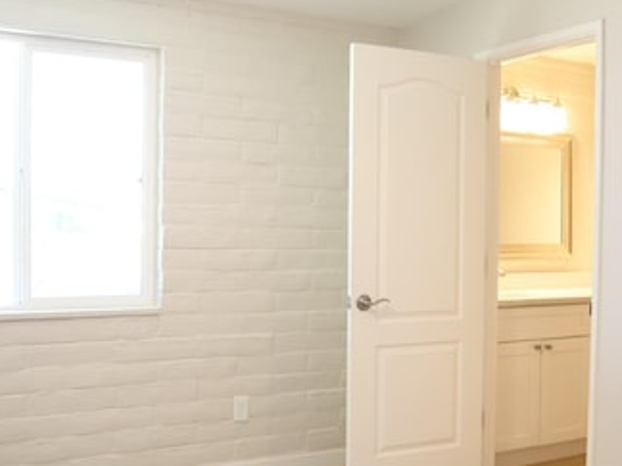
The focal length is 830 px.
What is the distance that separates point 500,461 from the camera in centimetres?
424

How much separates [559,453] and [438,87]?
7.04ft

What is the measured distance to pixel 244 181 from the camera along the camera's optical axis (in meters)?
4.27

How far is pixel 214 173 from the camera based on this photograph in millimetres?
4200

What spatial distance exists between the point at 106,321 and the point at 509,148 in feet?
8.30

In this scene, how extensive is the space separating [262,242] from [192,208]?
0.41 meters

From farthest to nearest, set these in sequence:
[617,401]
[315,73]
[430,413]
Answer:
[315,73] → [430,413] → [617,401]

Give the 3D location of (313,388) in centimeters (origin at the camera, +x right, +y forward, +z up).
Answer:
(2, 445, -84)

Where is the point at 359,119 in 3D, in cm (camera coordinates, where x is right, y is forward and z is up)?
(22, 369, 50)

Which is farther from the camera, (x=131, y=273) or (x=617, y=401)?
(x=131, y=273)

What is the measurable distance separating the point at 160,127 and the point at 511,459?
249 cm

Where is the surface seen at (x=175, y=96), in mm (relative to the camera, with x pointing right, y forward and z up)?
(-654, 4119, 662)

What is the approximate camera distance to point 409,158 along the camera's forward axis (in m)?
3.78

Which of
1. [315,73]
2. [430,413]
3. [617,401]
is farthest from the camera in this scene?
[315,73]

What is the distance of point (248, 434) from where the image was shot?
4.26 m

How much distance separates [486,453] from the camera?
3.99 m

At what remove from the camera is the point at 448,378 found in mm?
3869

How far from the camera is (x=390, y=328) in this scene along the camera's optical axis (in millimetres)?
3740

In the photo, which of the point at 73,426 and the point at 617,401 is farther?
the point at 73,426

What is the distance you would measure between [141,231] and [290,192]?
807 millimetres

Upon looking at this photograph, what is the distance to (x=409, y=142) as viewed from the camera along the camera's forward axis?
12.4 ft

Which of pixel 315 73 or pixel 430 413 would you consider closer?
pixel 430 413

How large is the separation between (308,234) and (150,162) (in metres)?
0.91
